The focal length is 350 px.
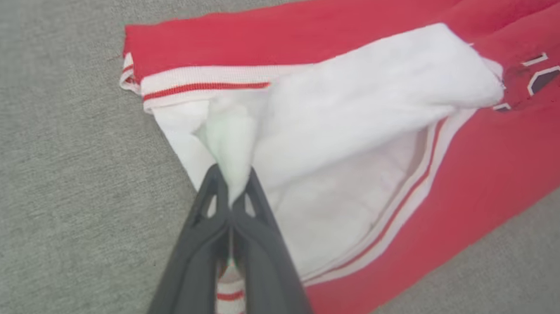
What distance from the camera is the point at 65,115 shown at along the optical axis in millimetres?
172

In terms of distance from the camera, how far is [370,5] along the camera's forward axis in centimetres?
22.5

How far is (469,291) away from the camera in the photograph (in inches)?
7.44

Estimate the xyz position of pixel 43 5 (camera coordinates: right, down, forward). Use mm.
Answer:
(-147, -95, 196)

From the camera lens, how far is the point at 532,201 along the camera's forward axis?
21.0 centimetres

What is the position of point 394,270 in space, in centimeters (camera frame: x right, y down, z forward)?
(5.6, 5.6, 17.6)

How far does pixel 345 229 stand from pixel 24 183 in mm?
158

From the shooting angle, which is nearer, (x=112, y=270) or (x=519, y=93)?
(x=112, y=270)

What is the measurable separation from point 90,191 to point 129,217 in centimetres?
2.4

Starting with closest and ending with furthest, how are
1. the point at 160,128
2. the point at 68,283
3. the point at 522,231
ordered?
the point at 68,283, the point at 160,128, the point at 522,231

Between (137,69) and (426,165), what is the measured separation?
16.4 centimetres

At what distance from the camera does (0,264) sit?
143mm

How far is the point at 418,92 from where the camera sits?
0.553 feet

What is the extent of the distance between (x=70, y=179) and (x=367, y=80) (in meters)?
0.15

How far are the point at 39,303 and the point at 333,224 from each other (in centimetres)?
13.9

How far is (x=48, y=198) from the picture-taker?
156 millimetres

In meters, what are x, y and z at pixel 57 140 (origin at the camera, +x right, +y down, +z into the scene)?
(-0.115, -0.008, 0.166)

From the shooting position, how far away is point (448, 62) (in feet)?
0.56

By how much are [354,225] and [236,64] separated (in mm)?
106

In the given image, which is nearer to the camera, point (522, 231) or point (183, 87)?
point (183, 87)

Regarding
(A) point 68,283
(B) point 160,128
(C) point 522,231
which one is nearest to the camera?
(A) point 68,283

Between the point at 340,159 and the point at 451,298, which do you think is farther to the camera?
the point at 451,298

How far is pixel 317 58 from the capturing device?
0.20 meters
